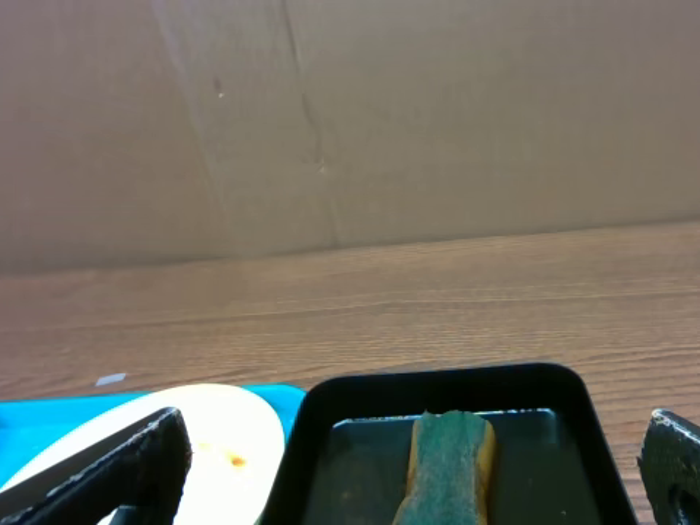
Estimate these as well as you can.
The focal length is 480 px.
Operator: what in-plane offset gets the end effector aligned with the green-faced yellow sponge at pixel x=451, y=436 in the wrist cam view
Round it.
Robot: 2 cm to the right and 15 cm down
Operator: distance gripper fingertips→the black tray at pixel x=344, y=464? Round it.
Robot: 25 cm
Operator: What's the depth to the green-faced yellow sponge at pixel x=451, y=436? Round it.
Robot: 29 cm
